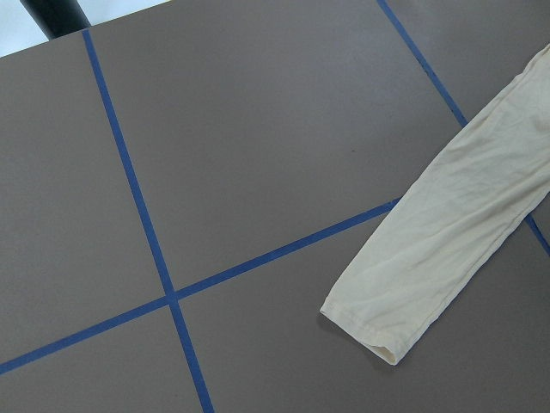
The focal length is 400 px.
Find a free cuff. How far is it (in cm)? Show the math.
Location: (358, 332)
Edge pixels: (325, 302), (401, 357)
Span in pixels = sqrt((401 - 325)^2 + (357 - 302)^2) = 94 px
True span ≈ 9.1 cm
Distance = focal length * true span / span in pixels = 400 * 9.1 / 94 = 38.7 cm
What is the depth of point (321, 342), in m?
0.410
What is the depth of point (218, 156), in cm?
48.3
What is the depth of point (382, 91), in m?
0.511
